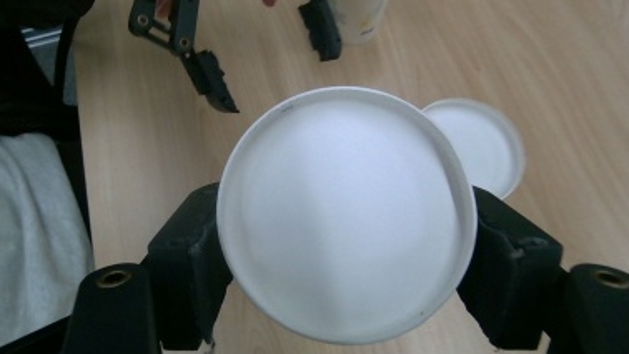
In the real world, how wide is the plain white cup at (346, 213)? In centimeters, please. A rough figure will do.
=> 5 centimeters.
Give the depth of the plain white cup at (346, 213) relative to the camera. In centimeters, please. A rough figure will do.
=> 8 centimeters.
